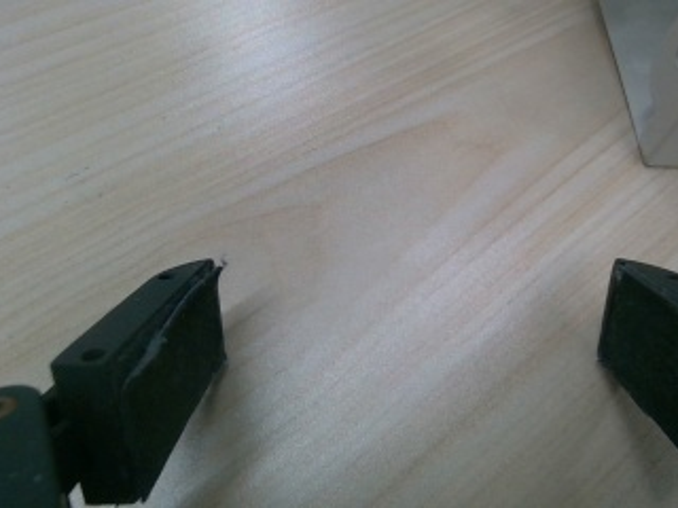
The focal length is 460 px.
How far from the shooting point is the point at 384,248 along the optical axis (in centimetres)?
12.6

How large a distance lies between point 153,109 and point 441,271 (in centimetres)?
10.6

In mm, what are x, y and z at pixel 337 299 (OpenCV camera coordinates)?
(0, 12, 120)

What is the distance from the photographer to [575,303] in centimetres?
11.6

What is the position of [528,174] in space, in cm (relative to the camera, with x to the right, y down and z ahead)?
(5.7, -2.4, 13.5)

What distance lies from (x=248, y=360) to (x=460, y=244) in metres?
0.064

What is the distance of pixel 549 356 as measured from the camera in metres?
0.111

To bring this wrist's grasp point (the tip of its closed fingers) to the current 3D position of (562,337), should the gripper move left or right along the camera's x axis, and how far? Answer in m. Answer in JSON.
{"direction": "right", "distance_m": 0.040}

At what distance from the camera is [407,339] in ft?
0.376

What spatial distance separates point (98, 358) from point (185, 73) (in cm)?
12.6

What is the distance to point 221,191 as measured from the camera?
0.450ft

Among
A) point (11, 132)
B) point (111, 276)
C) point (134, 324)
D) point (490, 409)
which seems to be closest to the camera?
point (134, 324)

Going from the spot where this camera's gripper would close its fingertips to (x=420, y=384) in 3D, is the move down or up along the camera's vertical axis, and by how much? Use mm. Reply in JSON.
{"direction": "down", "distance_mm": 24}

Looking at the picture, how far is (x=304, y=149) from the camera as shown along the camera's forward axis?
143 millimetres

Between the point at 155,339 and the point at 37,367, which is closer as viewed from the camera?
the point at 155,339

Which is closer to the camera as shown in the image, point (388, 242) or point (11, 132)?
point (388, 242)

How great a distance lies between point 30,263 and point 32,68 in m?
0.078

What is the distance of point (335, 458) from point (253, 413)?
0.071ft

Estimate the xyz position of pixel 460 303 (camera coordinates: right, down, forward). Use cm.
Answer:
(3.2, 1.3, 11.8)

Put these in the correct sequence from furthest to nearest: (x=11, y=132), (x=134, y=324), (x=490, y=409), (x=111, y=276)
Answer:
(x=11, y=132) > (x=111, y=276) > (x=490, y=409) > (x=134, y=324)

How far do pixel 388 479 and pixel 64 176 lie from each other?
125 millimetres

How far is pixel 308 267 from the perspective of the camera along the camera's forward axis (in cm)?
12.5

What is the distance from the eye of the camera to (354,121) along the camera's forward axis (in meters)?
0.147

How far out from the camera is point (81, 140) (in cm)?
14.8

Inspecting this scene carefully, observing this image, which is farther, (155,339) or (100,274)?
(100,274)

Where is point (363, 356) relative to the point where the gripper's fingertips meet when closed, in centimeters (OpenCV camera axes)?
(-1.0, 1.8, 0.0)

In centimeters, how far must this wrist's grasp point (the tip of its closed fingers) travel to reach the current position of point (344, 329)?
1.9
